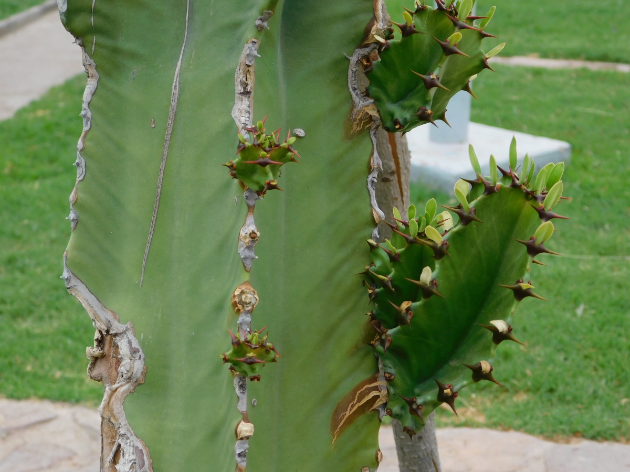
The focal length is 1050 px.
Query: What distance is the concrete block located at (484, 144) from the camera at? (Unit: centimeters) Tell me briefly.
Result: The concrete block located at (484, 144) is at a depth of 235.0 centimeters.
